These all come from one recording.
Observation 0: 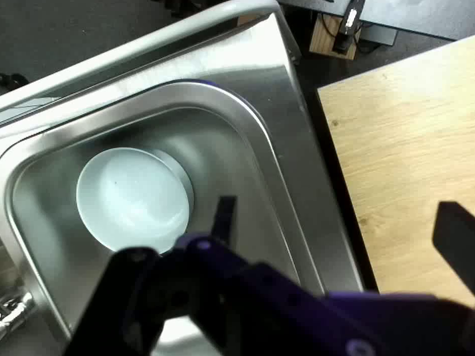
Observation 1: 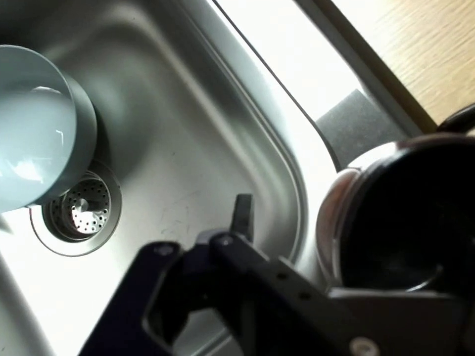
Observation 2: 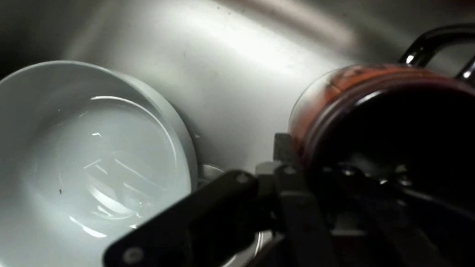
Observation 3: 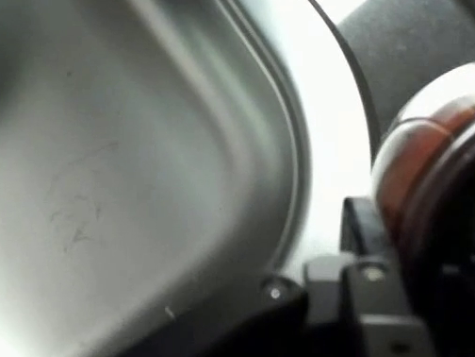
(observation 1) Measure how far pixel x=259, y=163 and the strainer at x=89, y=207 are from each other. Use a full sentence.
Taking depth into account, pixel x=259, y=163 and the strainer at x=89, y=207 are 20.5 cm apart.
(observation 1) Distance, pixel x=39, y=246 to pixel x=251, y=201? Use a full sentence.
In the real scene, pixel x=39, y=246 and pixel x=251, y=201 are separated by 38.1 cm, point to point.
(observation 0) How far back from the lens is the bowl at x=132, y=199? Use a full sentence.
The estimated depth of the bowl at x=132, y=199 from the camera is 62.4 cm.
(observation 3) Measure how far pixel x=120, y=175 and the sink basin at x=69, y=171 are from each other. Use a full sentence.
The actual distance between pixel x=120, y=175 and the sink basin at x=69, y=171 is close to 3.3 cm.
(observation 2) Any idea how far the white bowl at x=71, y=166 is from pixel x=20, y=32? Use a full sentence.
distance from the white bowl at x=71, y=166 to pixel x=20, y=32 is roughly 12.0 cm
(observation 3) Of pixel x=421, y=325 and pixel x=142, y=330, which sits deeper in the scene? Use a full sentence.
Of pixel x=421, y=325 and pixel x=142, y=330, the one sitting further away is pixel x=142, y=330.
